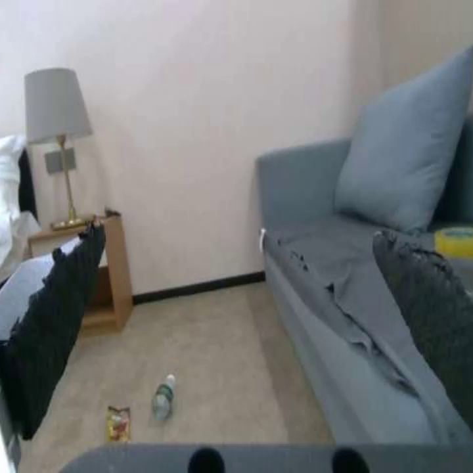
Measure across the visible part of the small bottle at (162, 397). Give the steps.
Real span ≈ 14.1 cm
Edge pixels: (159, 420), (166, 376)
Apparent span = √((166 - 159)² + (420 - 376)²) = 45 px
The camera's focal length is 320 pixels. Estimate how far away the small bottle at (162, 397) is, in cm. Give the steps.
Distance = focal length × real span / apparent span = 320 × 14.1 / 45 = 100.3 cm
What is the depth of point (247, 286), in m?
1.959
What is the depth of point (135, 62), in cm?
180.7
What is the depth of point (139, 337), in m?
1.571
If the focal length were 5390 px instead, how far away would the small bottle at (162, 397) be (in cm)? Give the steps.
Distance = focal length × real span / apparent span = 5390 × 14.1 / 45 = 1688.9 cm
